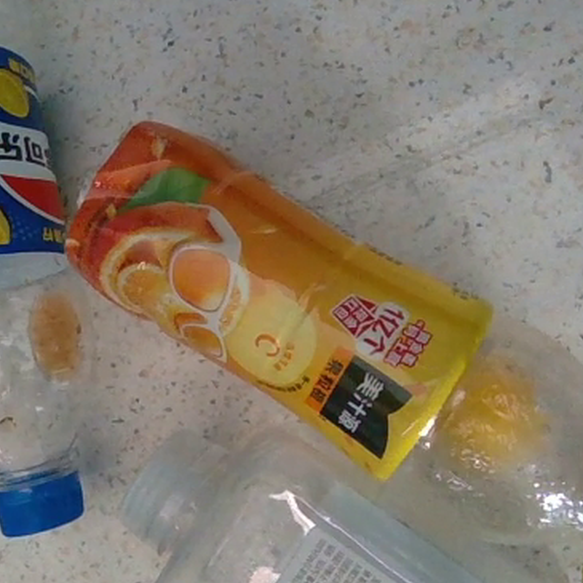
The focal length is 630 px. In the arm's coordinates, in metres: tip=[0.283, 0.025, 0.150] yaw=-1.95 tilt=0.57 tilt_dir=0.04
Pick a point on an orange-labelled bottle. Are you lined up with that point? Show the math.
Orange-labelled bottle: at (294, 313)
Spot straight below the gripper: (350, 455)
Error right in the image ≈ -0.014 m
Error up in the image ≈ 0.040 m
Image right, in the arm's axes = (cos(yaw), sin(yaw)) = (cos(-1.95), sin(-1.95)) = (-0.370, -0.929)
Image up, in the arm's axes = (-sin(yaw), cos(yaw)) = (0.929, -0.370)
Move = error right × image right + error up × image up = -0.014 × (-0.370, -0.929) + 0.040 × (0.929, -0.370) = (0.042, -0.002) m
New position = tip + move = (0.283, 0.025) + (0.042, -0.002) = (0.325, 0.023) m
Length of the move = √(0.042² + (-0.002)²) = 0.042 m
Lined up (within 0.02 m)? 0.042 ≥ 0.02, so no
